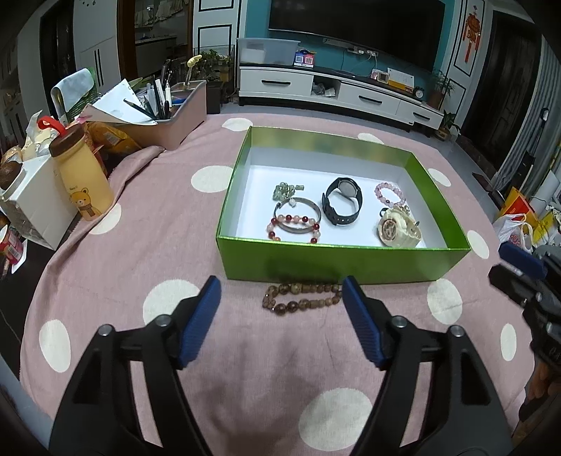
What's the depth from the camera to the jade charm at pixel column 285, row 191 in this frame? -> Its depth is about 29.9 cm.
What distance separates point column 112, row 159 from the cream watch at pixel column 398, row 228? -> Somewhere around 50.7 cm.
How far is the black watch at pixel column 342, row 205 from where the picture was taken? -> I'd say 30.5 cm.
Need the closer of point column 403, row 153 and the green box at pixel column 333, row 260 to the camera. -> the green box at pixel column 333, row 260
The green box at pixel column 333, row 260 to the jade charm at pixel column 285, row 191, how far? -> ~14.6 cm
